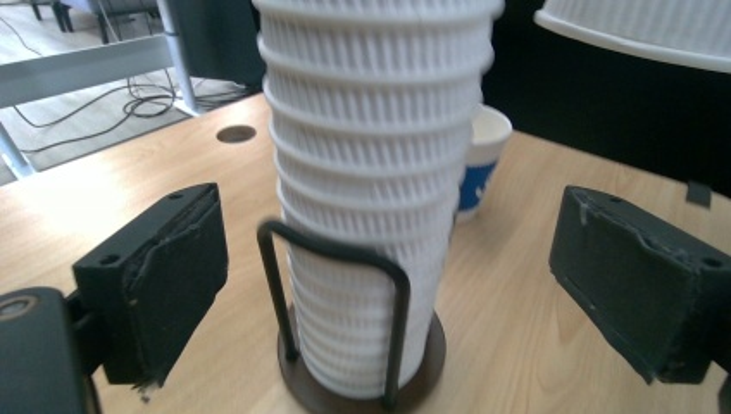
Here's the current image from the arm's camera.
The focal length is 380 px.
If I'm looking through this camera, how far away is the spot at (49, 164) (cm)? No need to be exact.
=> 145 centimetres
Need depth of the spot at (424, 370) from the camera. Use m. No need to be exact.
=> 0.22 metres
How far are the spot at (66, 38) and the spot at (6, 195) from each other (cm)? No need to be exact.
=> 287 centimetres
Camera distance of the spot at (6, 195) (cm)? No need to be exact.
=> 36 centimetres
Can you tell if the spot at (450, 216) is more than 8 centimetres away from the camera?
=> yes
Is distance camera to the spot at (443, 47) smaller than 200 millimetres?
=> yes
